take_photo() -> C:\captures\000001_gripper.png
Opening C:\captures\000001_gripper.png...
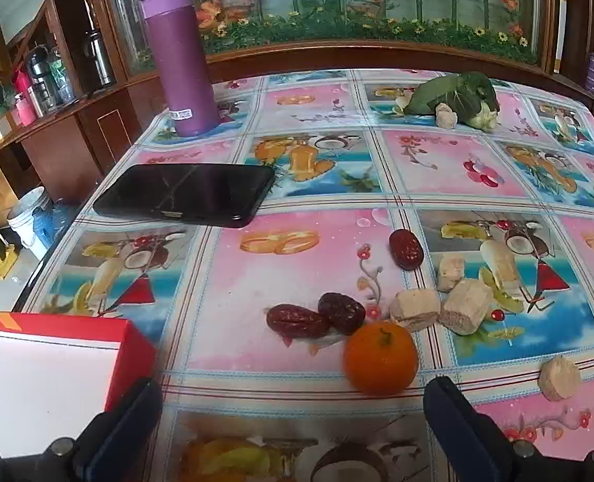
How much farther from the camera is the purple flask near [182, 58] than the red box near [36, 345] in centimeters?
around 17.2cm
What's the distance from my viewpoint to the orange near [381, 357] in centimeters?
around 12.4cm
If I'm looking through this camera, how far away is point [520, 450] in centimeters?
around 5.5cm
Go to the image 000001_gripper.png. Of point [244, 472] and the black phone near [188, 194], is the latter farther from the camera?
yes
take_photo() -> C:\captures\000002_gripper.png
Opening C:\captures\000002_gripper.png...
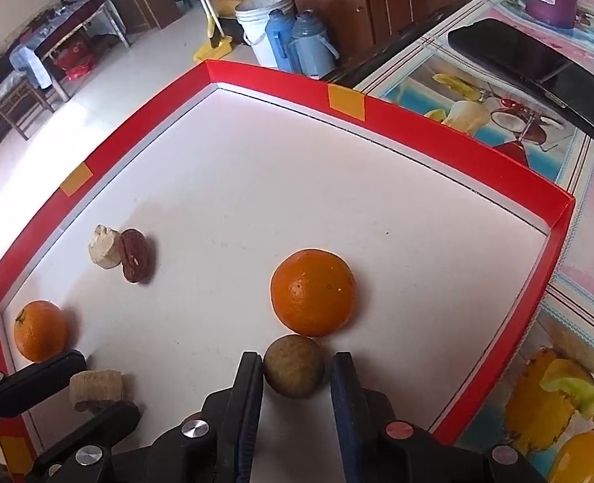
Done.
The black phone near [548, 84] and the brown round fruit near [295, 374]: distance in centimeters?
around 25.3cm
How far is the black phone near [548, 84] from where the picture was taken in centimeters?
around 18.8cm
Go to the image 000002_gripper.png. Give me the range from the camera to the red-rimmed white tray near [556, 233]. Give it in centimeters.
around 11.3cm
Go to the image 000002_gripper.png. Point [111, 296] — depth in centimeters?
around 17.2cm
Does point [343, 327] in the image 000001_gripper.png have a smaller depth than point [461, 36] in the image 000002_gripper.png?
yes
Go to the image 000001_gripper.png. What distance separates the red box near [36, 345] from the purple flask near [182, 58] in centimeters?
around 33.8cm
